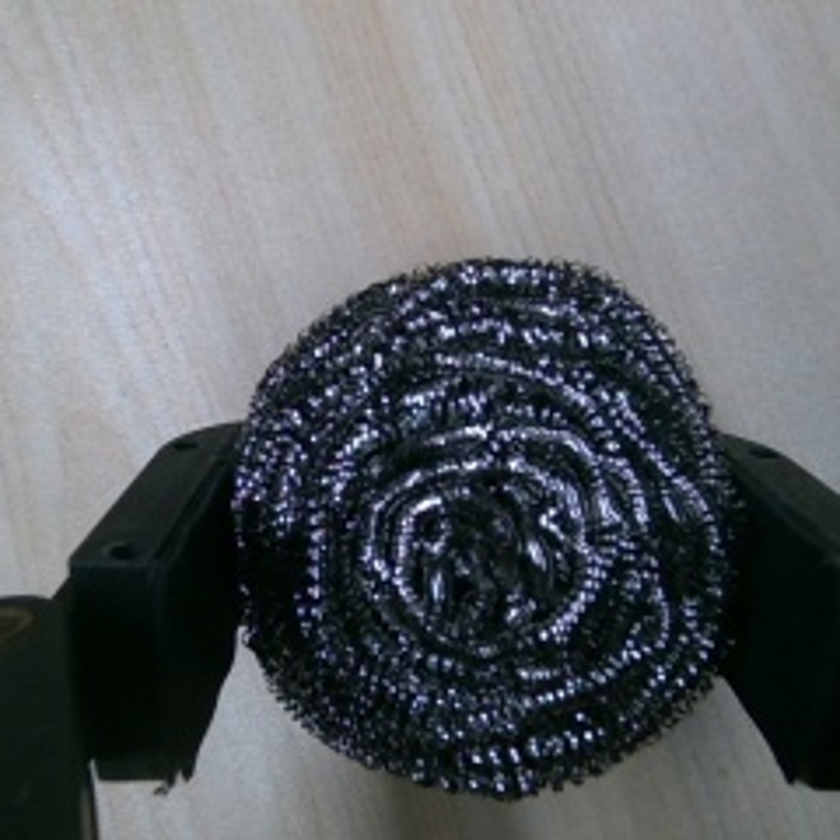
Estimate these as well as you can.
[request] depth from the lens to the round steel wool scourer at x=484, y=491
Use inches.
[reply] Close to 2.5 inches.
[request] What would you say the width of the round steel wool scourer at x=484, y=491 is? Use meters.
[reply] 0.044 meters wide.
